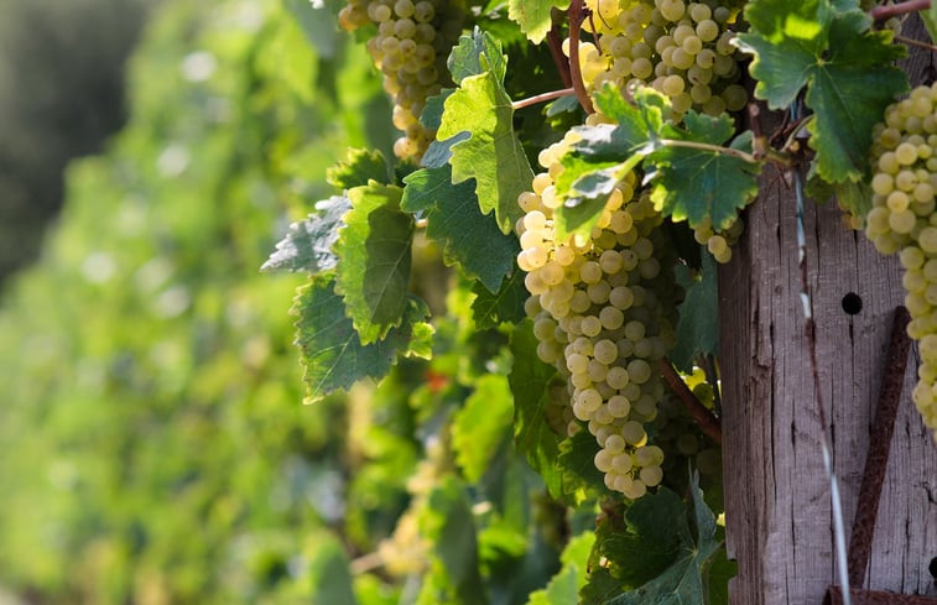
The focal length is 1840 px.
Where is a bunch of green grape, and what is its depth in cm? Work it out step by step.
Pixel: (603, 319)
Edges: (568, 134), (635, 497)
Size in the image = √((635 − 568)² + (497 − 134)²) = 369 px
Physical size ≈ 20.5 cm
Depth = focal length × physical size / size in the image = 1840 × 20.5 / 369 = 102.2 cm
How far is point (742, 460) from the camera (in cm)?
101.7
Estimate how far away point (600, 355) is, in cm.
100.9
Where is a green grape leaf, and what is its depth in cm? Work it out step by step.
Pixel: (487, 136)
Edges: (472, 37), (501, 230)
Size in the image = √((501 − 472)² + (230 − 37)²) = 195 px
Physical size ≈ 11.2 cm
Depth = focal length × physical size / size in the image = 1840 × 11.2 / 195 = 105.7 cm
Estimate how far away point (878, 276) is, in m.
0.983
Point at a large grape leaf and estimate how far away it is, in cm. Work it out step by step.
Pixel: (662, 157)
Edges: (561, 160), (759, 165)
Size in the image = √((759 − 561)² + (165 − 160)²) = 198 px
Physical size ≈ 10.2 cm
Depth = focal length × physical size / size in the image = 1840 × 10.2 / 198 = 94.8 cm
